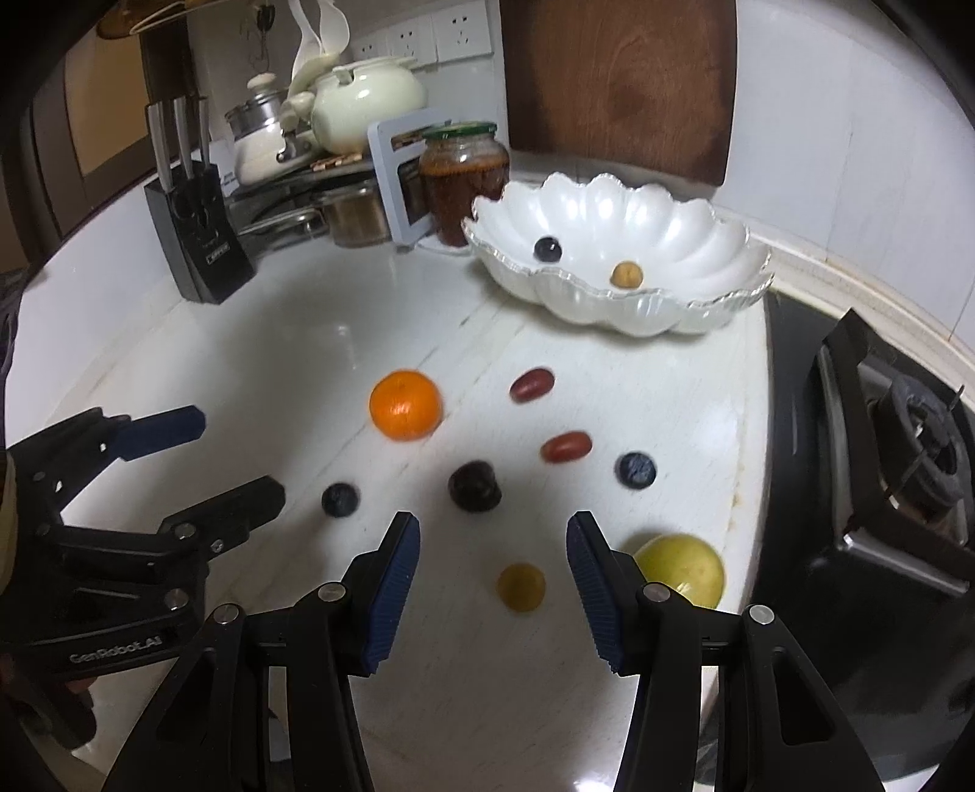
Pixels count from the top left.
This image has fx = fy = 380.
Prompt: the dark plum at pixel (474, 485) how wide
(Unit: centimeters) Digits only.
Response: 2.7

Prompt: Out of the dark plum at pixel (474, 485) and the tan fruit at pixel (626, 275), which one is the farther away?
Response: tan fruit

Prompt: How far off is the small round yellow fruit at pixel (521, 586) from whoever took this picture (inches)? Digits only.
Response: 6.2

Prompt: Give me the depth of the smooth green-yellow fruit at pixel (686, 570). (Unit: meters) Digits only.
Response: 0.127

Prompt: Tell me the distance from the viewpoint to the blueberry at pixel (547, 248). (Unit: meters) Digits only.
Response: 0.338

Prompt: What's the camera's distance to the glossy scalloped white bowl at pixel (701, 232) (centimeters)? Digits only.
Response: 33.2

